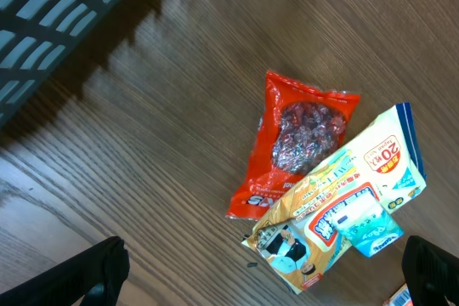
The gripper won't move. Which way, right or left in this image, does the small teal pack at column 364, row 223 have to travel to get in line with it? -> left
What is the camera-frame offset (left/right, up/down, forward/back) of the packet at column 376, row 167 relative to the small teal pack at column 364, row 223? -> right: 8 mm, up: 62 mm, back: 11 mm
